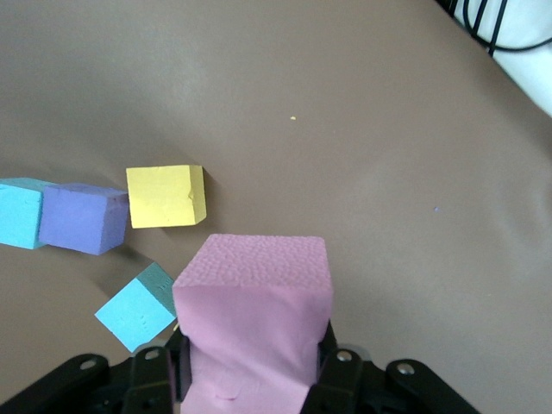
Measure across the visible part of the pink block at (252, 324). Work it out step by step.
Actual span ≈ 5.5 cm
Edges: (180, 324), (326, 324)
Apparent span = 326 − 180 = 146 px
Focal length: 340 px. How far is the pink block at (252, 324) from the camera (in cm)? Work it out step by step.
Distance from the camera = focal length × actual span / apparent span = 340 × 5.5 / 146 = 12.8 cm
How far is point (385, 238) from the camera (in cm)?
39.5
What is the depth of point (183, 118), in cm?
37.2
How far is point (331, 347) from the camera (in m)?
0.124
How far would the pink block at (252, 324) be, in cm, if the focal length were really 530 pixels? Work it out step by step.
Distance from the camera = focal length × actual span / apparent span = 530 × 5.5 / 146 = 20.0 cm
